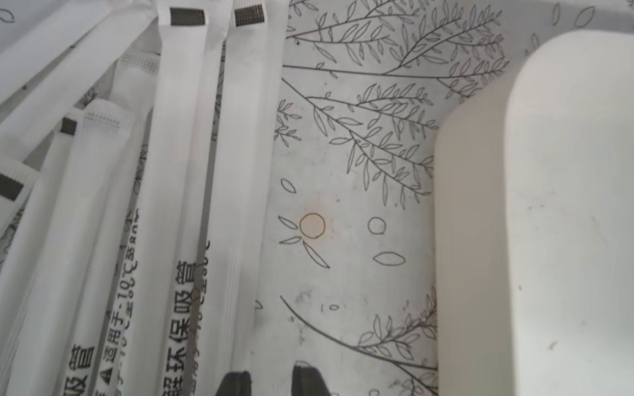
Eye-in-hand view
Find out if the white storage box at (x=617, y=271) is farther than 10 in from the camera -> no
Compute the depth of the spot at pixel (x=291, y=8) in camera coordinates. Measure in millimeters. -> 123 mm
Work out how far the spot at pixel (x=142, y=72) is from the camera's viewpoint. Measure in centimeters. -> 10.5 cm
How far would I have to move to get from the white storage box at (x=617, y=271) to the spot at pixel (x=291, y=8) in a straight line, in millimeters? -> 143 mm
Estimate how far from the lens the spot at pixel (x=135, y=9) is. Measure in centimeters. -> 10.5 cm
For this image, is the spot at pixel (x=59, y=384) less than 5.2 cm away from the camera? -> no
